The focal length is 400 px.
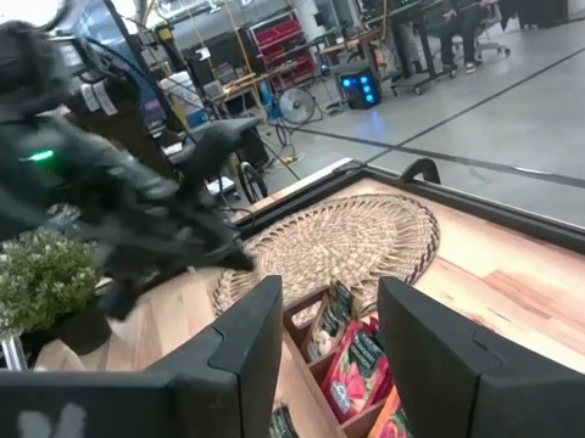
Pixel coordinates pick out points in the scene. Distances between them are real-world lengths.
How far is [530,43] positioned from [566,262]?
538.6 cm

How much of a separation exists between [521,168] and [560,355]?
7.709ft

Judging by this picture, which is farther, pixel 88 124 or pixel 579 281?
pixel 88 124

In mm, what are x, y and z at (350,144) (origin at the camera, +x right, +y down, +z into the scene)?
(590, -764, 4050)

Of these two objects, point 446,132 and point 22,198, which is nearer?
point 22,198

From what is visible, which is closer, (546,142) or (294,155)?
(546,142)

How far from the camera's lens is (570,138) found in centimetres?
245.5

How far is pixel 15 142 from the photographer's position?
22.1cm

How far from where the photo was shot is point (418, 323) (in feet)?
0.257

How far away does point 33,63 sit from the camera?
10.63 inches

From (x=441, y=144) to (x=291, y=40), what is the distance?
7.983 feet

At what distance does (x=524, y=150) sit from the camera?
100.07 inches

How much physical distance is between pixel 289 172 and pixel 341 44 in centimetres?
195.2

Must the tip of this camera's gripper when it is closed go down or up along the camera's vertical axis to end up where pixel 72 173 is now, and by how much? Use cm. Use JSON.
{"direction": "up", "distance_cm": 5.1}

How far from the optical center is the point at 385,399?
0.304 m

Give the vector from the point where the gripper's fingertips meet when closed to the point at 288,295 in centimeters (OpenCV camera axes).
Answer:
(-1.7, 9.0, 46.2)

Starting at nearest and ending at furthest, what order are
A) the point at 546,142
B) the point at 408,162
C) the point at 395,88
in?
1. the point at 546,142
2. the point at 408,162
3. the point at 395,88

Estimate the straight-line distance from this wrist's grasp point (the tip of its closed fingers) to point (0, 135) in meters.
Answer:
0.216

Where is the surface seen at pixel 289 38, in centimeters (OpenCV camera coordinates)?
(-3.6, -210.9, 461.8)

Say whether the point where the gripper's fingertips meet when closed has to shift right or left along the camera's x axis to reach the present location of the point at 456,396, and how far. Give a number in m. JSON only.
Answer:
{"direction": "right", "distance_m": 0.017}

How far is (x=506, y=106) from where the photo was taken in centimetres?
334.5

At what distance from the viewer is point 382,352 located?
0.320 m

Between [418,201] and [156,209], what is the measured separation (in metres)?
0.491

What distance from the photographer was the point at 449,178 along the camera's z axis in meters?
2.602

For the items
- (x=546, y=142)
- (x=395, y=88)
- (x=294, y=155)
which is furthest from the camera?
(x=395, y=88)

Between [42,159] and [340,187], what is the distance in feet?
2.215

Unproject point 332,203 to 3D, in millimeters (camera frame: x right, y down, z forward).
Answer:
(80, -30, 799)
